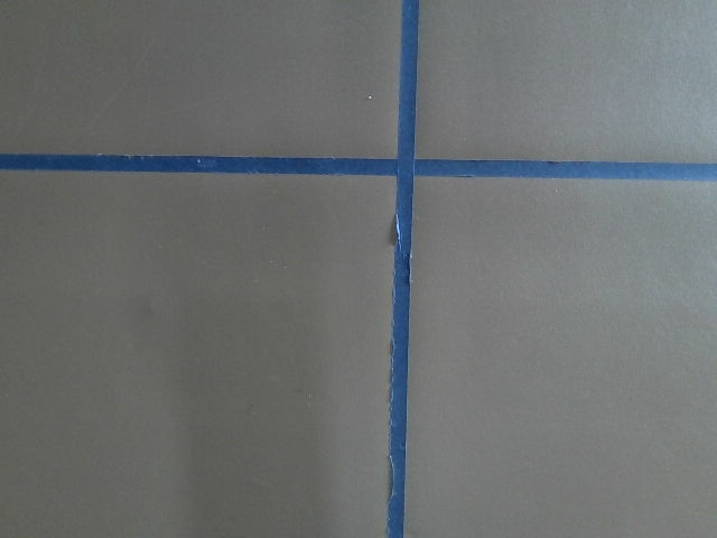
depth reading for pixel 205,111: 313 millimetres
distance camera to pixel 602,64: 303 millimetres
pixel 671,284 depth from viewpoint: 310 millimetres
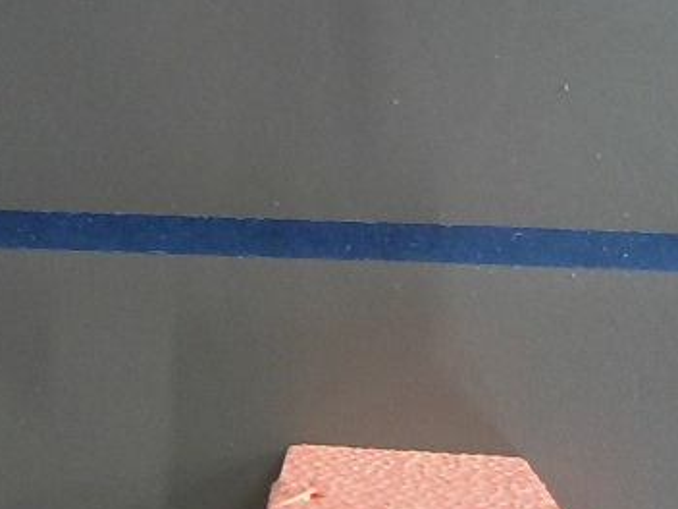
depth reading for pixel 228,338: 230 millimetres
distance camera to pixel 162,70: 229 millimetres
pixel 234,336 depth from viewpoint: 230 millimetres
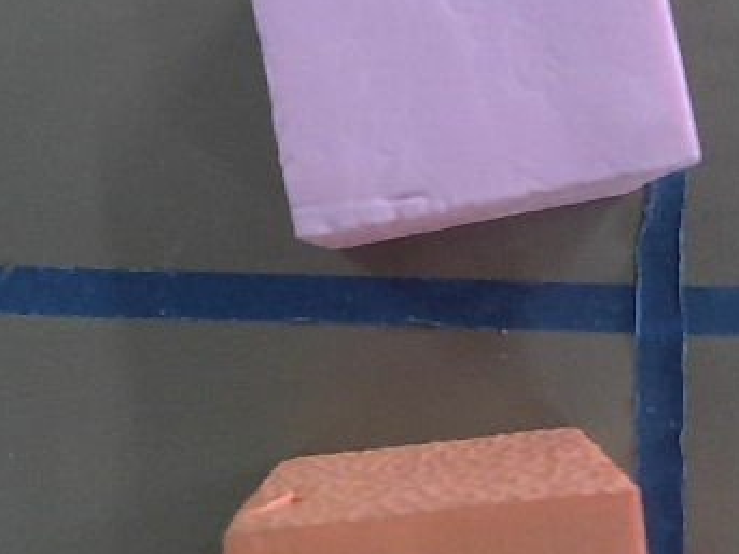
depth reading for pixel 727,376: 199 millimetres
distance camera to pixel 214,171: 205 millimetres
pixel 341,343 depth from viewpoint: 203 millimetres
